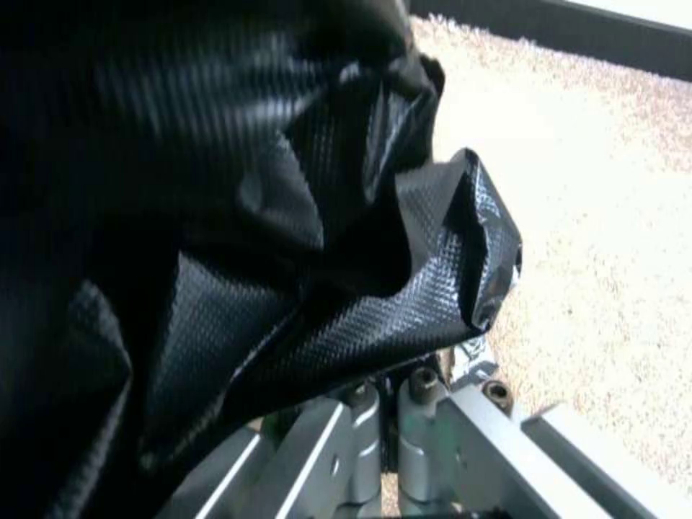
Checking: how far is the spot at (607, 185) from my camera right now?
roughly 41.6 centimeters
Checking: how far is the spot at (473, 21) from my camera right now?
roughly 49.5 centimeters
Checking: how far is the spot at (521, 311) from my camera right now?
roughly 34.2 centimeters
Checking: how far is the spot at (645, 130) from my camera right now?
roughly 45.8 centimeters
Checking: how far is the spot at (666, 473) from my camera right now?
roughly 29.8 centimeters
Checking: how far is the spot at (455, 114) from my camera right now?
roughly 43.5 centimeters
